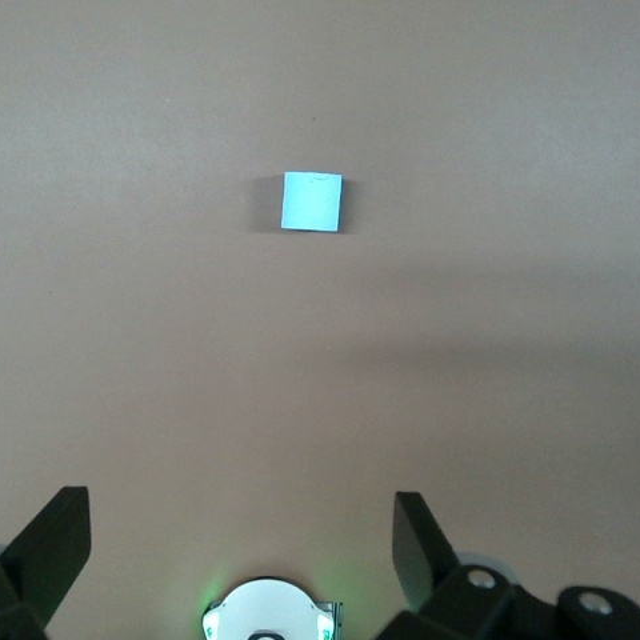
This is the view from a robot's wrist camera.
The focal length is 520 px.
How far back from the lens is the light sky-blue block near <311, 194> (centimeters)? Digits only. 55.6
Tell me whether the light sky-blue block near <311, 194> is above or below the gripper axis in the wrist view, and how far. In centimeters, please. up by 16.9
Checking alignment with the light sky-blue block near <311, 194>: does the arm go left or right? right
